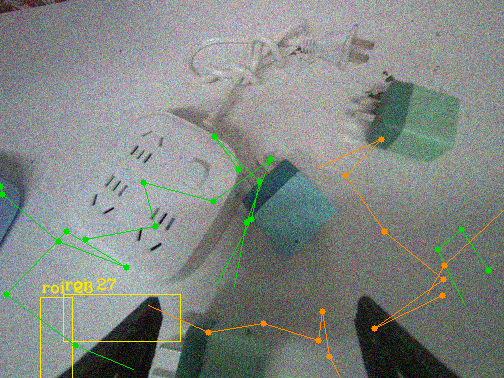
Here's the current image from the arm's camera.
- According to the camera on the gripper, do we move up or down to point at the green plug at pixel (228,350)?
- Down.
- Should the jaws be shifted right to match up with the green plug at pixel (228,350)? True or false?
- False.
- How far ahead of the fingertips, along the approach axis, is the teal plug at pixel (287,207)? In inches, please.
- Approximately 1.9 inches.
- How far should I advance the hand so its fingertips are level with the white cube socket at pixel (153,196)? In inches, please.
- Approximately 2.3 inches.
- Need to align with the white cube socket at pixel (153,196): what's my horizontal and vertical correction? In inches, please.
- 2.6 inches left / 0.8 inches up.
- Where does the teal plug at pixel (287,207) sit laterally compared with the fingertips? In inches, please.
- 0.7 inches right.
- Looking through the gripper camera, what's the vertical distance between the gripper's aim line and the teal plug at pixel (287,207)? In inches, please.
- 0.7 inches up.
